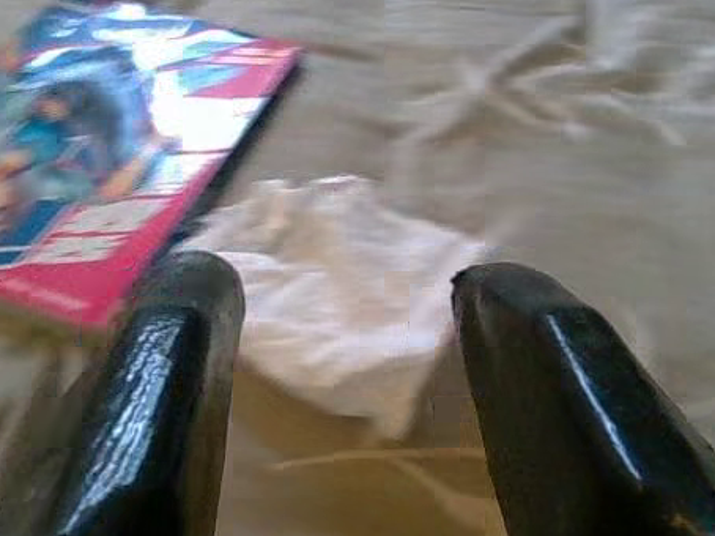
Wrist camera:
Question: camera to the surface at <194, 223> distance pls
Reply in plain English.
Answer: Roughly 27.8 centimeters from the viewpoint.

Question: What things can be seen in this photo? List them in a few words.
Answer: White tissue, colourful book or box, beige cloth, two dark gripper fingers

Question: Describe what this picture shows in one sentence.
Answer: Two dark gripper fingers reach toward a crumpled white tissue on a creased beige cloth, with a colourful pink and blue book or box at the upper left.

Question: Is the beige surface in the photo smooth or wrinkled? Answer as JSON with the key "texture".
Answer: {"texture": "wrinkled"}

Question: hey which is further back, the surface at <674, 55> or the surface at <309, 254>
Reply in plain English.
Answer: Probably the surface at <674, 55>.

